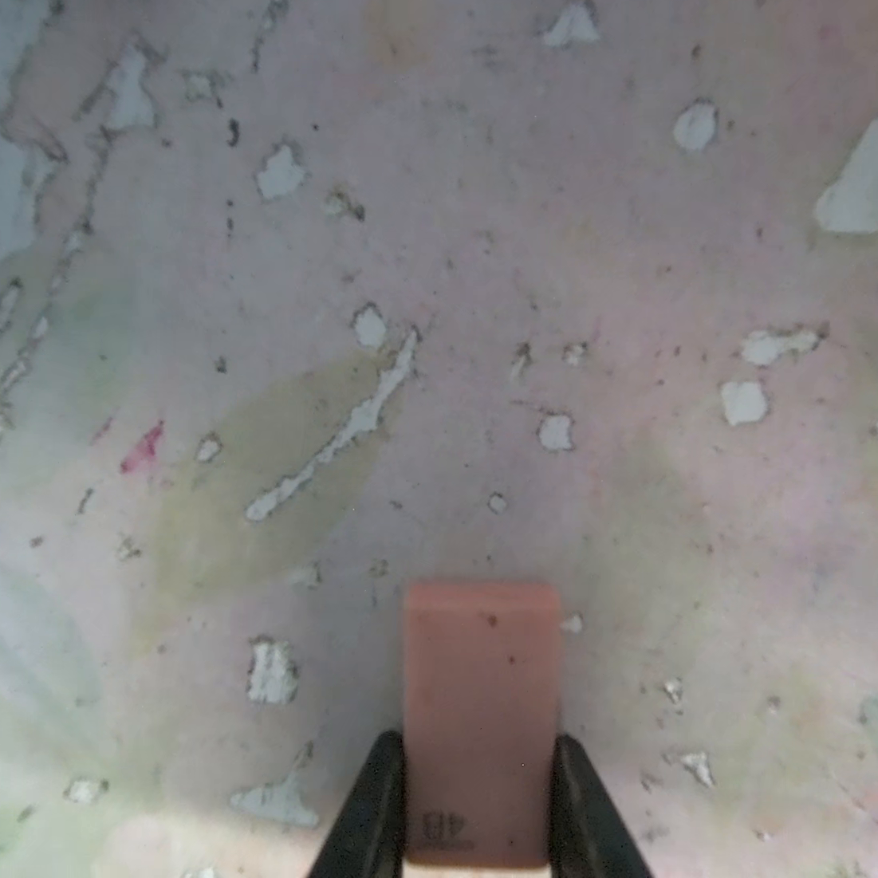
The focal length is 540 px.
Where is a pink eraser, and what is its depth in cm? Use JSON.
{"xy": [482, 630], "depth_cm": 8.5}
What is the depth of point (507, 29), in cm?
7.8
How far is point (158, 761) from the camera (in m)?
0.095
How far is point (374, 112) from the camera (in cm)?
7.9
